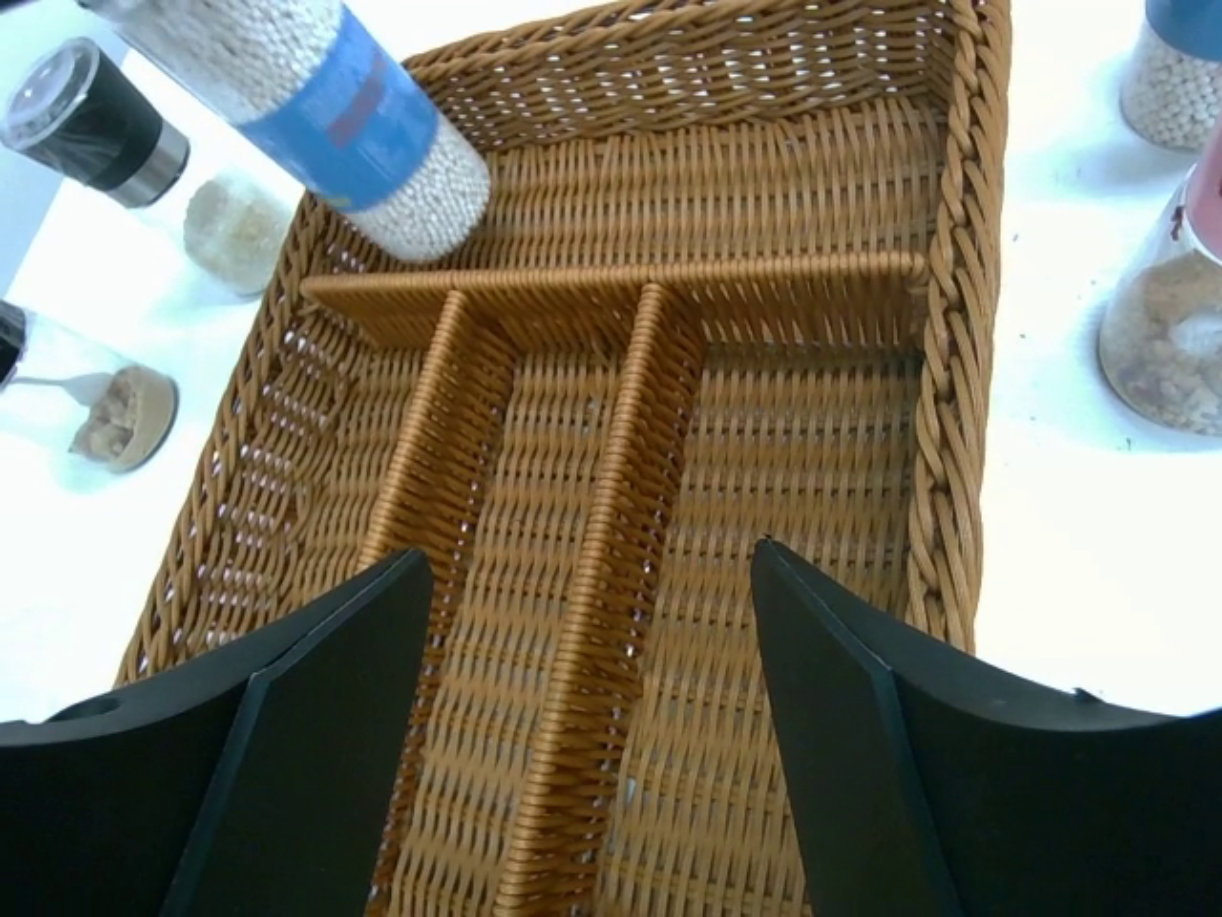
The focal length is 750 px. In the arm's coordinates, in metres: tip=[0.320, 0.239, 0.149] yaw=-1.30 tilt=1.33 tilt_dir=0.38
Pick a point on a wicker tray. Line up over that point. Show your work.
Wicker tray: at (707, 335)
Going straight down, the gripper lands at: (748, 660)
Gap right in the picture ≈ -0.001 m
Gap up in the picture ≈ 0.116 m
Picture right, in the arm's axes = (cos(yaw), sin(yaw)) = (cos(-1.30), sin(-1.30)) = (0.267, -0.964)
Picture up, in the arm's axes = (-sin(yaw), cos(yaw)) = (0.964, 0.267)
Move = gap right × picture right + gap up × picture up = -0.001 × (0.267, -0.964) + 0.116 × (0.964, 0.267) = (0.112, 0.032) m
Target = tip + move = (0.320, 0.239) + (0.112, 0.032) = (0.432, 0.271) m
Distance to move = √(0.112² + 0.032²) = 0.116 m
Already lined up (within 0.02 m)? 0.116 ≥ 0.02, so no
